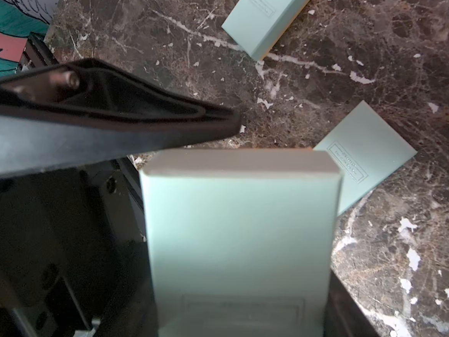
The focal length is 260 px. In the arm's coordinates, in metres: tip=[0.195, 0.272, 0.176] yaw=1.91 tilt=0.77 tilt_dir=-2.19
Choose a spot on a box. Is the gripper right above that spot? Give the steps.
Box: at (240, 209)
Going straight down, the gripper lands at: (237, 279)
Offset right in the picture ≈ 0.016 m
Offset up in the picture ≈ 0.027 m
Picture right, in the arm's axes = (cos(yaw), sin(yaw)) = (cos(1.91), sin(1.91)) = (-0.333, 0.943)
Picture up, in the arm's axes = (-sin(yaw), cos(yaw)) = (-0.943, -0.333)
Move = offset right · picture right + offset up · picture up = 0.016 · (-0.333, 0.943) + 0.027 · (-0.943, -0.333) = (-0.031, 0.006) m
New position = tip + move = (0.195, 0.272) + (-0.031, 0.006) = (0.164, 0.278) m
Length of the move = √((-0.031)² + 0.006²) = 0.032 m
Lined up (within 0.02 m)? 0.032 ≥ 0.02, so no
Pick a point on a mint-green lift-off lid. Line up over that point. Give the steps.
Mint-green lift-off lid: at (271, 3)
Going straight down, the gripper lands at: (237, 279)
Offset right in the picture ≈ -0.034 m, ignoring height (the point only appears right of the landing spot because of the viewpoint)
Offset up in the picture ≈ 0.185 m
Picture right, in the arm's axes = (cos(yaw), sin(yaw)) = (cos(1.91), sin(1.91)) = (-0.333, 0.943)
Picture up, in the arm's axes = (-sin(yaw), cos(yaw)) = (-0.943, -0.333)
Move = offset right · picture right + offset up · picture up = -0.034 · (-0.333, 0.943) + 0.185 · (-0.943, -0.333) = (-0.163, -0.094) m
New position = tip + move = (0.195, 0.272) + (-0.163, -0.094) = (0.032, 0.178) m
Length of the move = √((-0.163)² + (-0.094)²) = 0.188 m
Already lined up (within 0.02 m)? 0.188 ≥ 0.02, so no
